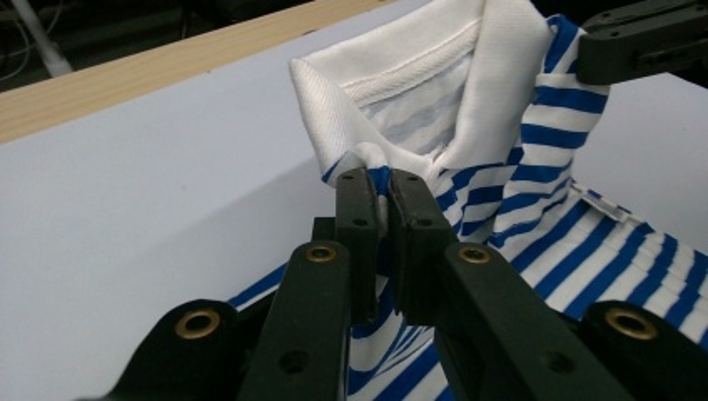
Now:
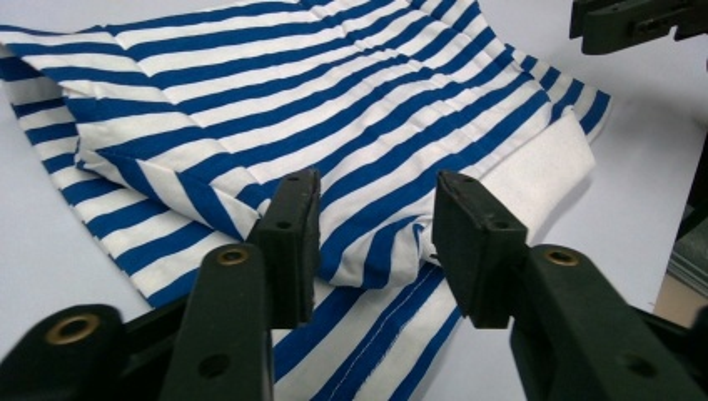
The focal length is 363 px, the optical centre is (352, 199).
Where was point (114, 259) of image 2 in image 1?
out of view
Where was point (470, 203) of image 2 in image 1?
on the gripper
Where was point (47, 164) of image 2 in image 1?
out of view
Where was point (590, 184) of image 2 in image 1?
out of view
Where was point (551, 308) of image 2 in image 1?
on the gripper
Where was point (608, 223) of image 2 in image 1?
out of view
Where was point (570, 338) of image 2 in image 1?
on the gripper
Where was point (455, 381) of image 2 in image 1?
out of view
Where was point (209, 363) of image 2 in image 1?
on the gripper
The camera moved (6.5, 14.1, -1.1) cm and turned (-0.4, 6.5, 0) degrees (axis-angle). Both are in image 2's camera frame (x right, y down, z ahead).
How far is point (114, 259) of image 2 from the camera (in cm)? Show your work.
Same point in image 1: out of view, so can't triangulate
Estimated depth ~ 12.1 cm
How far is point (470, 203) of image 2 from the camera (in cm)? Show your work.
Same point in image 1: it moves with the camera, so can't triangulate
Estimated depth ~ 8.5 cm
